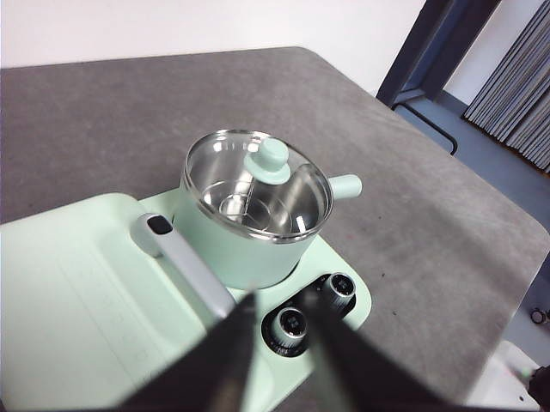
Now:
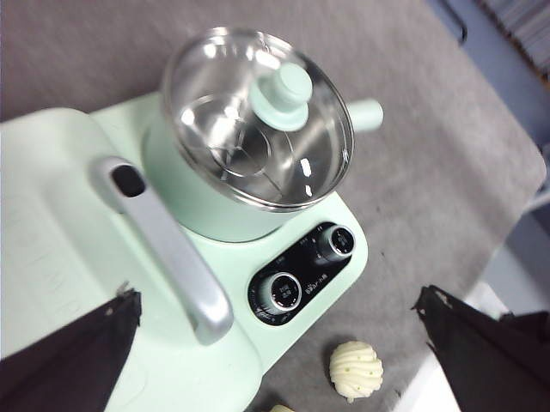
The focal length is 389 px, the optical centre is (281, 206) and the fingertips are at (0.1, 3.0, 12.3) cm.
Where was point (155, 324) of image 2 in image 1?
[180, 335]
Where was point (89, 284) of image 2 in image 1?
[131, 305]
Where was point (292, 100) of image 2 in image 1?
[275, 160]
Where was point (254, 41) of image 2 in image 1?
[247, 139]
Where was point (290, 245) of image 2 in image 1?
[296, 292]
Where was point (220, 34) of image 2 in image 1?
[222, 135]
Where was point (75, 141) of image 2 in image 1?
[122, 211]
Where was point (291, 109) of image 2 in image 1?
[276, 169]
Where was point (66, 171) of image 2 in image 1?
[115, 230]
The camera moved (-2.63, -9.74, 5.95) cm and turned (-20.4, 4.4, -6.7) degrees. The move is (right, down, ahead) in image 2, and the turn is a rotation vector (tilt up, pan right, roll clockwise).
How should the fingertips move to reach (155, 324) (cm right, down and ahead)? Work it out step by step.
Match in image 1: (180, 335)
Lens distortion: small
Corrected for the turn = (180, 335) rotated by (20.4, -4.4, 6.7) degrees = (147, 180)
Parallax in y = 180 − 324 = -144 px
Pixels from centre = 180 − 206 = -26 px
Depth = (focal length × move down − pixels from centre × move ahead) / parallax = (389 × (-9.74) − (-26) × 5.95) / (-144) = (-3788.86 − (-154.7)) / (-144) = -3634.16 / (-144) = 25.2 cm
Right of the camera = (x − centre x) × depth / focal length = (155 − 281) × 25.2 / 389 = -8.2 cm
Down from the camera = (y − centre y) × depth / focal length = (324 − 206) × 25.2 / 389 = 7.6 cm
From the fingertips = (right, down, depth) − fingertips = (-8.2, 7.6, 25.2) − (0.1, 3.0, 12.3) = (-8.3, 4.6, 12.9) cm
Between the fingers? no
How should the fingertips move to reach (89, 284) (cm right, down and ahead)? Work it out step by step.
Match in image 1: (131, 305)
Lens distortion: small
Corrected for the turn = (131, 305) rotated by (20.4, -4.4, 6.7) degrees = (96, 145)
Parallax in y = 145 − 284 = -139 px
Pixels from centre = 145 − 206 = -61 px
Depth = (focal length × move down − pixels from centre × move ahead) / parallax = (389 × (-9.74) − (-61) × 5.95) / (-139) = (-3788.86 − (-362.95)) / (-139) = -3425.91 / (-139) = 24.6 cm
Right of the camera = (x − centre x) × depth / focal length = (89 − 281) × 24.6 / 389 = -12.1 cm
Down from the camera = (y − centre y) × depth / focal length = (284 − 206) × 24.6 / 389 = 4.9 cm
From the fingertips = (right, down, depth) − fingertips = (-12.1, 4.9, 24.6) − (0.1, 3.0, 12.3) = (-12.2, 1.9, 12.3) cm
Between the fingers? no
